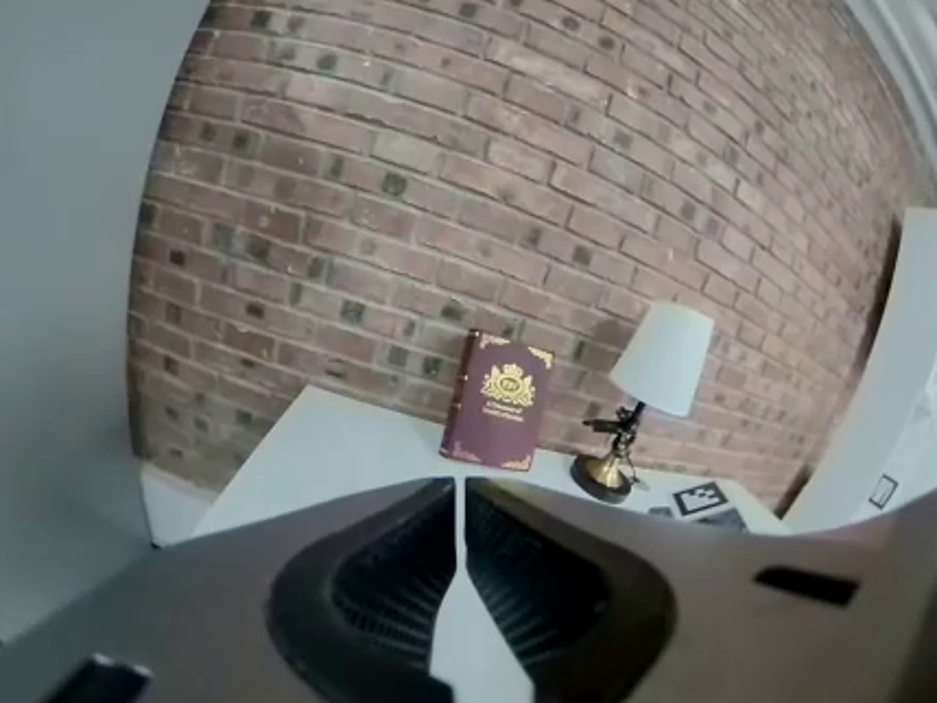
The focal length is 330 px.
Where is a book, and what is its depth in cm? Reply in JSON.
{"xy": [501, 389], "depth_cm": 55.0}
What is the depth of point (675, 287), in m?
0.621
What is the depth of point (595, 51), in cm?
49.6
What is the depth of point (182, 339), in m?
0.560
